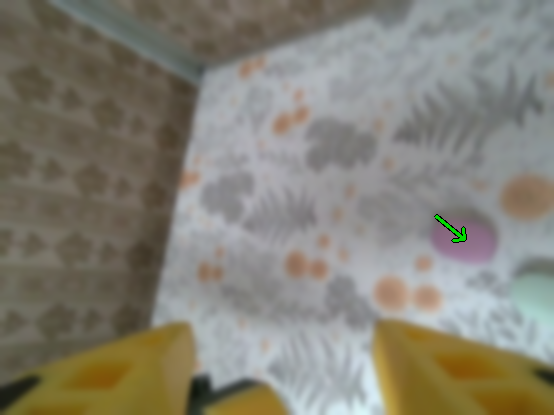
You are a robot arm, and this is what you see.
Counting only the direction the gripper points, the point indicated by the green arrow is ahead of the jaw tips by 22.0 cm.
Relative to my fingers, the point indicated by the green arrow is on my right.
